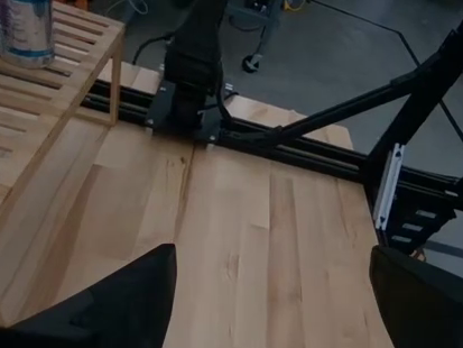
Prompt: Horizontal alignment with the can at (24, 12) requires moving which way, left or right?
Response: left

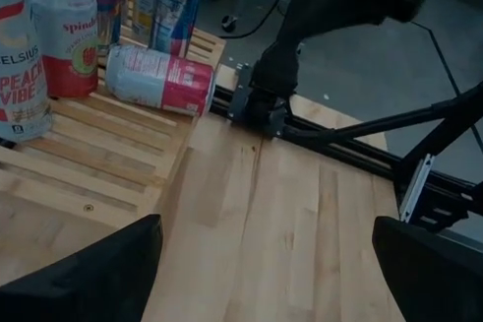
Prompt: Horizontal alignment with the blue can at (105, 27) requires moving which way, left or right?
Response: left

